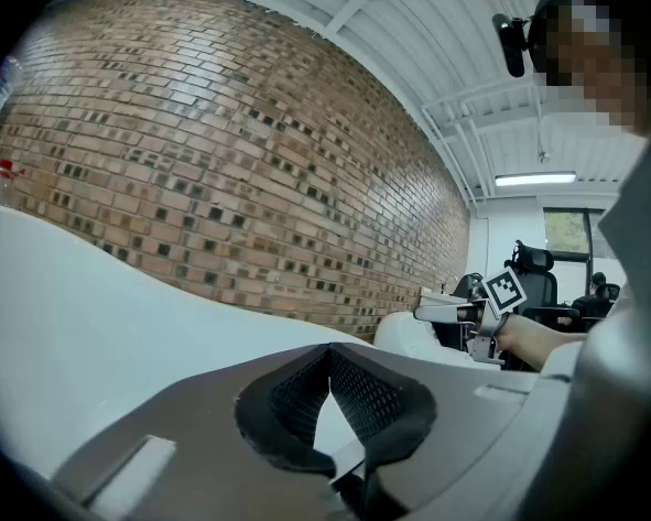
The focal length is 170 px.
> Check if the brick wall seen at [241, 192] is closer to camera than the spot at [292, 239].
Yes
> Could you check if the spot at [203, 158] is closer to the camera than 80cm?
Yes
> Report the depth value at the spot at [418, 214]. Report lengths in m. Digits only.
1.296
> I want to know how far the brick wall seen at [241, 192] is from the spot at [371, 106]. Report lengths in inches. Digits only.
44.0
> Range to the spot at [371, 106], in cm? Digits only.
89.7
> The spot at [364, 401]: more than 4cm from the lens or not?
Yes
